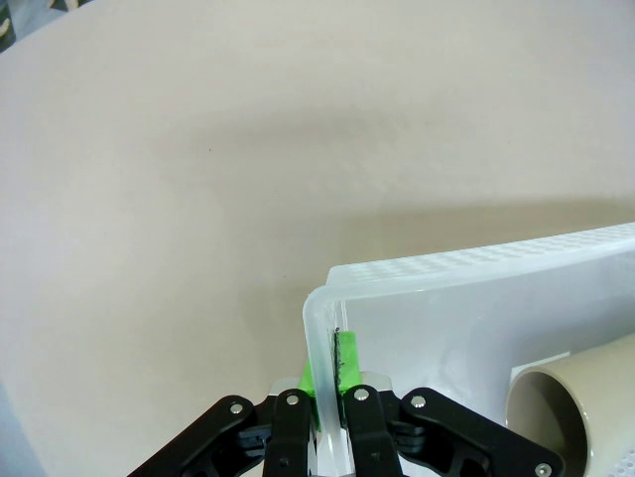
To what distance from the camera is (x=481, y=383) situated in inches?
7.94

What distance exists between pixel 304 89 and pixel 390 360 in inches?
6.55

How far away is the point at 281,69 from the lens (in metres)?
0.193

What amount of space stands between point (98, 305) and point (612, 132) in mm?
390

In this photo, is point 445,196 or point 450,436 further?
point 445,196

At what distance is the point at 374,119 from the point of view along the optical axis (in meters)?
0.194

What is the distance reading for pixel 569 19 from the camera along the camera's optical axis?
165 mm

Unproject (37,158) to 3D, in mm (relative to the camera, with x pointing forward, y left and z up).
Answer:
(221, 224, 68)

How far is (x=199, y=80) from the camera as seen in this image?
0.653 ft

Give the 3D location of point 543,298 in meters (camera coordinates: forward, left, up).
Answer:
(0.191, -0.141, -0.034)

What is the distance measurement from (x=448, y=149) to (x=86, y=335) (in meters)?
0.295

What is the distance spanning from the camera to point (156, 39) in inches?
7.73

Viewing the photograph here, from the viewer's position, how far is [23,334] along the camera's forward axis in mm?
254

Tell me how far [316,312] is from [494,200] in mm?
140

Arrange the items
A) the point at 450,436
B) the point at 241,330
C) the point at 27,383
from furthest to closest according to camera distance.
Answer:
1. the point at 27,383
2. the point at 241,330
3. the point at 450,436

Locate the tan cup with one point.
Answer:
(577, 415)

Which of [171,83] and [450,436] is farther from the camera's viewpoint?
[171,83]

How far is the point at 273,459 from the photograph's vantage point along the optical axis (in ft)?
0.250
